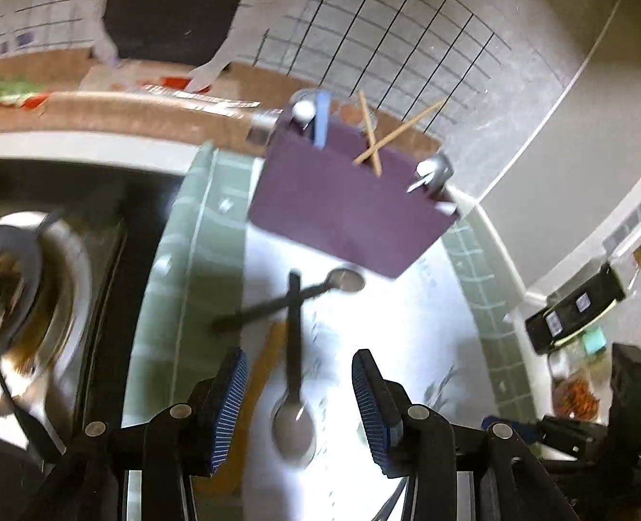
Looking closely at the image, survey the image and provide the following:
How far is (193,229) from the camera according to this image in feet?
0.768

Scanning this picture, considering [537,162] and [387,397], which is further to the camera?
[537,162]

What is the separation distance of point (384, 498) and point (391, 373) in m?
0.113

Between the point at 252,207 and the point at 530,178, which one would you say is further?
the point at 530,178

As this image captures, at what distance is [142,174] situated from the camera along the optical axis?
25.8 cm

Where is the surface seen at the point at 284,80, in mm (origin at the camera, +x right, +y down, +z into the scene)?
(-37, -210, 295)

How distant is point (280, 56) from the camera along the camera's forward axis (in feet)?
0.889

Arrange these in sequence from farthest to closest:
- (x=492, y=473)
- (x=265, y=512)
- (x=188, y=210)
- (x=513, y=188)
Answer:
1. (x=513, y=188)
2. (x=188, y=210)
3. (x=265, y=512)
4. (x=492, y=473)

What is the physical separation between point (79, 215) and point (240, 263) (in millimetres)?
158

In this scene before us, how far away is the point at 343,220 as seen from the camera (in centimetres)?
26.7

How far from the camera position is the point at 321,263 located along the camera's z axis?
0.959 feet

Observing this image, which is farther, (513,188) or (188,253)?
(513,188)

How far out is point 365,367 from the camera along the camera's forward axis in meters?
0.100

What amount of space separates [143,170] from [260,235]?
0.489 ft

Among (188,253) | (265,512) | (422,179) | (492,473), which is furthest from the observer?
(422,179)

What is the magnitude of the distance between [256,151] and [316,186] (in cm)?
15.3

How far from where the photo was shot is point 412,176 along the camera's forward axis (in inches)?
12.06

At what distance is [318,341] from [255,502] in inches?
5.40

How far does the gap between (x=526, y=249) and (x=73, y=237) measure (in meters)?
0.558

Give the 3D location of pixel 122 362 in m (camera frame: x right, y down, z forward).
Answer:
(-0.128, 0.065, 0.152)

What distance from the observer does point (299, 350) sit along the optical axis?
8.80 inches

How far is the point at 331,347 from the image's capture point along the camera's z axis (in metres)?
0.238

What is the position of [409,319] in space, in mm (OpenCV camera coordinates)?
(96, 61, 300)
